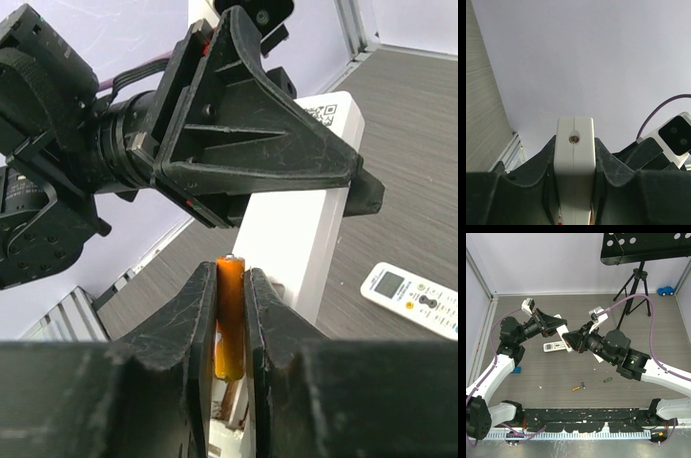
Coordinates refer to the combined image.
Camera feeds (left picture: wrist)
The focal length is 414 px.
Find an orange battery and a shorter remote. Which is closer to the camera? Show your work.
Orange battery: at (230, 324), depth: about 13.3 cm
Shorter remote: at (427, 301), depth: about 43.1 cm
Depths: 13.3 < 43.1
Closer: orange battery
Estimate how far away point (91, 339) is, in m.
0.65
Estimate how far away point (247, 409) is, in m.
0.14
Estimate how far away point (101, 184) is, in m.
0.27
